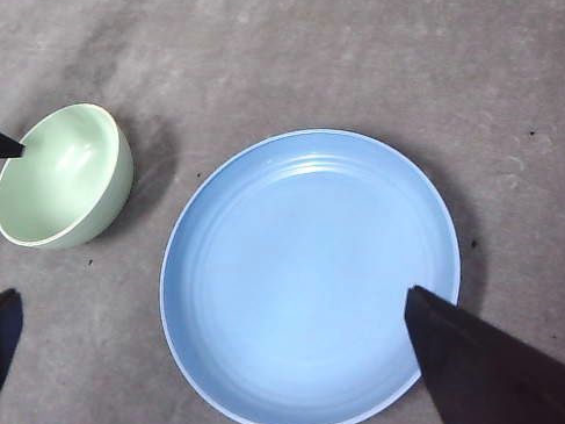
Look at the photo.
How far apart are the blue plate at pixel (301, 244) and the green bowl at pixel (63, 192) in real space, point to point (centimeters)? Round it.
Close to 25 cm.
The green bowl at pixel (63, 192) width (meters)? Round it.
0.13 m wide.
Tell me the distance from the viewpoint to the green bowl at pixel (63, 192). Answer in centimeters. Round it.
51 cm.
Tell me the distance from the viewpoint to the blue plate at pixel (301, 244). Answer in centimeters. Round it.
It's roughly 37 cm from the lens.
